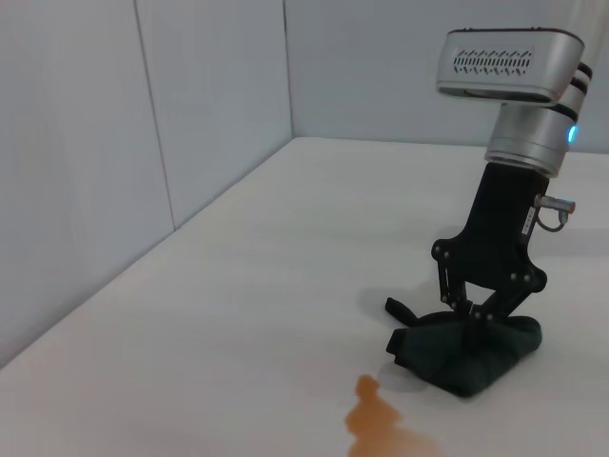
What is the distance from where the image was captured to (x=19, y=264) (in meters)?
0.512

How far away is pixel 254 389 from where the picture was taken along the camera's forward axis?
460mm

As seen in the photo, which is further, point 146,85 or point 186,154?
point 186,154

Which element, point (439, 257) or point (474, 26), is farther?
point (474, 26)

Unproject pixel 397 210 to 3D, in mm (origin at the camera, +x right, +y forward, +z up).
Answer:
(127, 743, 26)

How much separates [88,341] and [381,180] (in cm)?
47.2

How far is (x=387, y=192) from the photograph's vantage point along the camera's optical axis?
0.795 meters

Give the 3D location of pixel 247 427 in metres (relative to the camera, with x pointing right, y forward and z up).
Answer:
(-0.037, 0.424, -0.143)

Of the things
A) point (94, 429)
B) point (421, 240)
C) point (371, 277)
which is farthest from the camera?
point (421, 240)

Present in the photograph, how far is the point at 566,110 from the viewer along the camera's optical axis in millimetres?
410

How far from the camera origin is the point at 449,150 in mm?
933

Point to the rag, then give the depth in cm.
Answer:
(465, 360), 44.7 cm

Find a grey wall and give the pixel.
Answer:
[143,143]

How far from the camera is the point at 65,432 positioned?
42.9cm

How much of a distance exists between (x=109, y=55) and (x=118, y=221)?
0.169 meters

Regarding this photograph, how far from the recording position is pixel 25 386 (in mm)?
478

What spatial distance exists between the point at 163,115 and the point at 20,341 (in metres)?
0.288

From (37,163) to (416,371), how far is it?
0.366 m

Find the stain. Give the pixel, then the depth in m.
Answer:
(376, 421), 0.424 m

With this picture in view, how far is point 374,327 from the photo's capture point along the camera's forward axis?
1.723 feet
